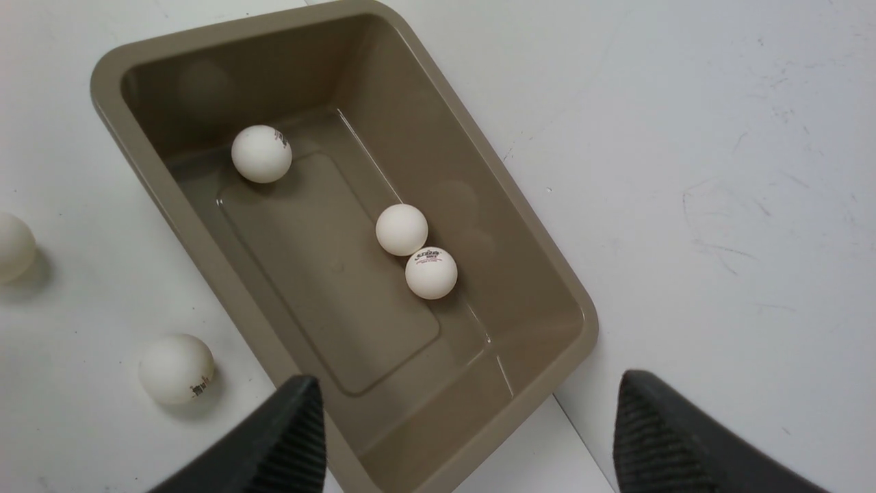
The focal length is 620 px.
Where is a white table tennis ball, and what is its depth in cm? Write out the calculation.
Position in the image: (260, 148)
Endpoints: (231, 154), (291, 154)
Span in the image = 291 - 231 = 60 px
Actual span ≈ 4.0 cm
Distance from the camera = focal length * actual span / span in the image = 620 * 4.0 / 60 = 41.3 cm
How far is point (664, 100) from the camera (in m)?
0.369
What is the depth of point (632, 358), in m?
0.462
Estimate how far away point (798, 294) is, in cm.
36.2
